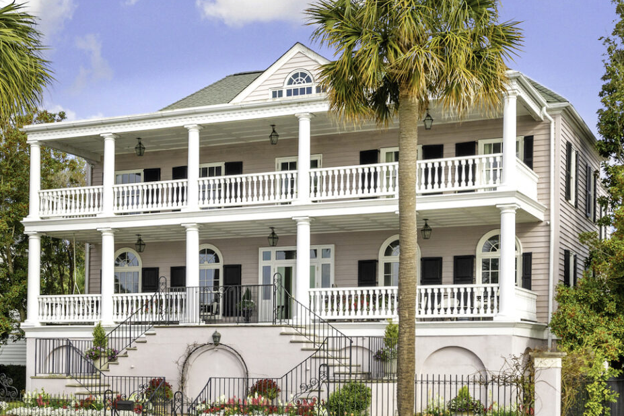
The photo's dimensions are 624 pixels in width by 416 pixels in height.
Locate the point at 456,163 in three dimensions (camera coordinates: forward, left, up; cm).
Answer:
(2530, -356, 111)

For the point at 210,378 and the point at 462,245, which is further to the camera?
the point at 462,245

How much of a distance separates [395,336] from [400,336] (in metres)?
7.24

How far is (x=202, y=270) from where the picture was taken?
3144 cm

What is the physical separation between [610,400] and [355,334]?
658 cm

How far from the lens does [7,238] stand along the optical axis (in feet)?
108

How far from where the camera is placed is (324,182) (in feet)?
94.7

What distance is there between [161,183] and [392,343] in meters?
8.90

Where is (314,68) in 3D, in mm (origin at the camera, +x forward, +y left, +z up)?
(28929, -78, 3975)

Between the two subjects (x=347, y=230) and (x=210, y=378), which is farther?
(x=347, y=230)

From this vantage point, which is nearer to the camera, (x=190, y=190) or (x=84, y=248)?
(x=190, y=190)

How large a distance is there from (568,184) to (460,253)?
384 centimetres

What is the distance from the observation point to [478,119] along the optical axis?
27.6 meters

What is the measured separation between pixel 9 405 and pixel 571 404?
41.4 ft

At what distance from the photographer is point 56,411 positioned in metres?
22.8

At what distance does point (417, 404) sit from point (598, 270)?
6.78 meters

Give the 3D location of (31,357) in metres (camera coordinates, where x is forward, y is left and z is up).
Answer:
(29.16, 7.98, -4.26)

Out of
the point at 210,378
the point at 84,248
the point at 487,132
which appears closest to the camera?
the point at 210,378

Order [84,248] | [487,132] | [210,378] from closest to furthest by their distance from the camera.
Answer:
[210,378] < [487,132] < [84,248]

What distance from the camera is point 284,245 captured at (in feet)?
98.8

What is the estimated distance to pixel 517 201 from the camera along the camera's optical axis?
2470cm

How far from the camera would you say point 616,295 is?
84.7 ft

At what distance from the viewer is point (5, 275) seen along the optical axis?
110 feet
